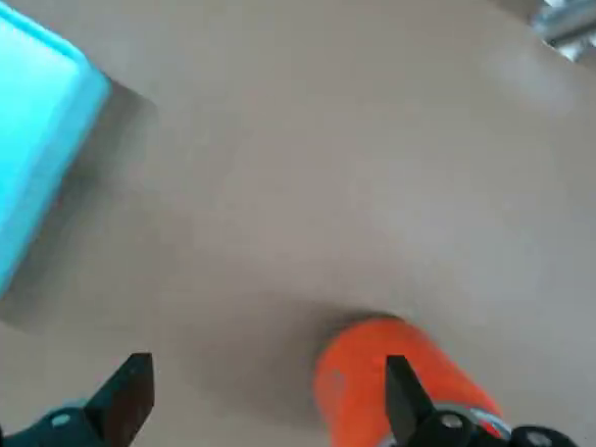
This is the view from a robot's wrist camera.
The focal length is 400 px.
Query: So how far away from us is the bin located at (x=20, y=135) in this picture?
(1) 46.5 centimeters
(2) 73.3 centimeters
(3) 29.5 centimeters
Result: 1
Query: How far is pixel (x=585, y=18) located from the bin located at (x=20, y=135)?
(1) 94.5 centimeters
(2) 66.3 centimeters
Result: 2
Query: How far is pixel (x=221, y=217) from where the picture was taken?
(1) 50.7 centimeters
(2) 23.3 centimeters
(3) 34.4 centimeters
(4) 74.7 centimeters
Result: 1
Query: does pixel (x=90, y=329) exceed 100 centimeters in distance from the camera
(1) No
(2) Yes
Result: 1
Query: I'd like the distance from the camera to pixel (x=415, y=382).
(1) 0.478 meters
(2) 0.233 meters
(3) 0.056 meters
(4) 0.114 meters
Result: 4
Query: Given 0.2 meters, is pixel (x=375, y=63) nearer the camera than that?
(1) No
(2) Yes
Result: 1
